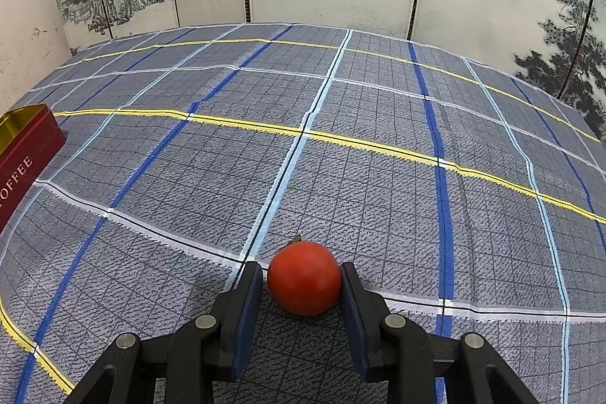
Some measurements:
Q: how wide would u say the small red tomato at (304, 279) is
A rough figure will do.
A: 29 millimetres
